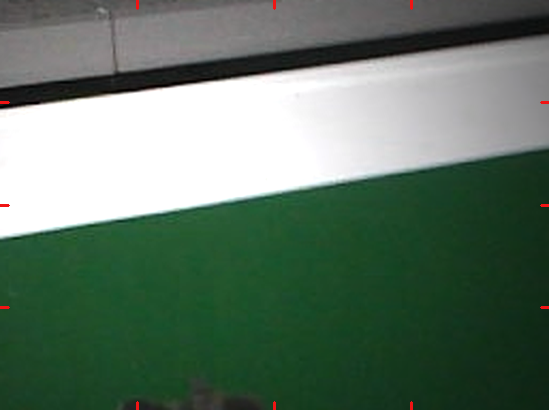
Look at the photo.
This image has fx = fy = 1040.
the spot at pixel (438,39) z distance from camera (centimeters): 66.2
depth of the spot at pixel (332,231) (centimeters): 43.4
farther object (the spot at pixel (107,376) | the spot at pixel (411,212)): spot at pixel (411,212)
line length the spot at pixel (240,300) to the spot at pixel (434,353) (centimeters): 7.5
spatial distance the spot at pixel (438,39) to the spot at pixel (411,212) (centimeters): 24.6
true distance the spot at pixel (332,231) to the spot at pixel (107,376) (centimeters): 11.5
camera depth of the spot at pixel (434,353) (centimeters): 38.7
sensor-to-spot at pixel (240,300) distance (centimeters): 40.4
